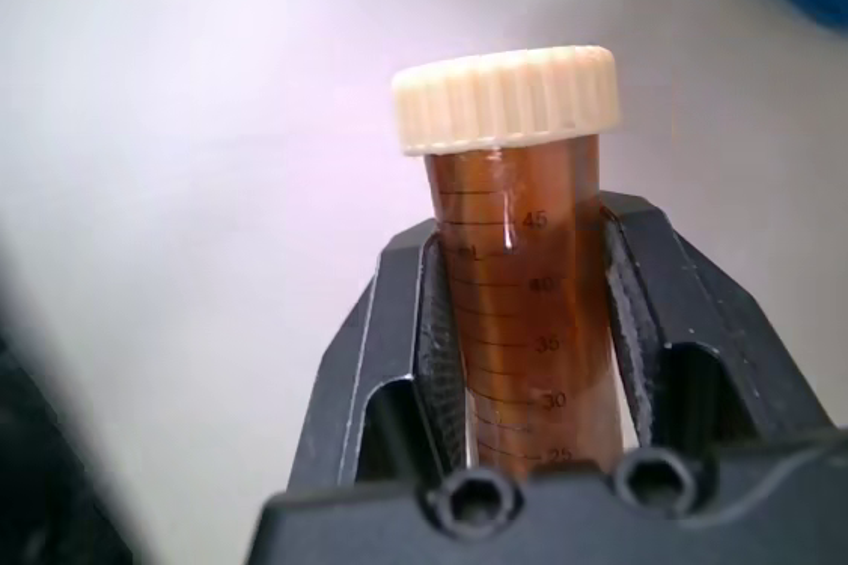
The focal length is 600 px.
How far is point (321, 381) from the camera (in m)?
0.065
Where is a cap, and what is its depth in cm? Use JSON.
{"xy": [544, 94], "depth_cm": 7.6}
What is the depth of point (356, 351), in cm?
6.8
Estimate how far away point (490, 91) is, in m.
0.076
